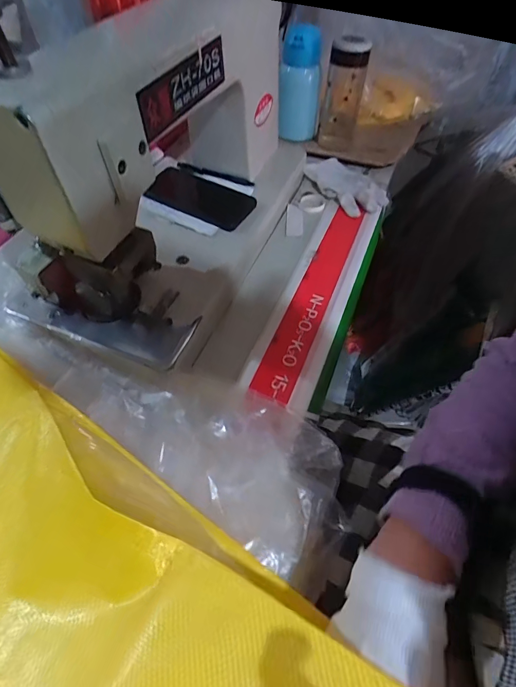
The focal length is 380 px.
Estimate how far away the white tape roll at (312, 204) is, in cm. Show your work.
Edge pixels: (299, 202), (325, 202)
Physical span ~ 4.6 cm
Apparent span = 325 - 299 = 26 px
Distance = focal length * physical span / apparent span = 380 * 4.6 / 26 = 67.2 cm
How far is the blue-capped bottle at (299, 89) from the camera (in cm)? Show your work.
Edge pixels: (302, 22), (297, 142)
Physical span ~ 22.8 cm
Apparent span = sqrt((302 - 297)**2 + (142 - 22)**2) = 120 px
Distance = focal length * physical span / apparent span = 380 * 22.8 / 120 = 72.2 cm
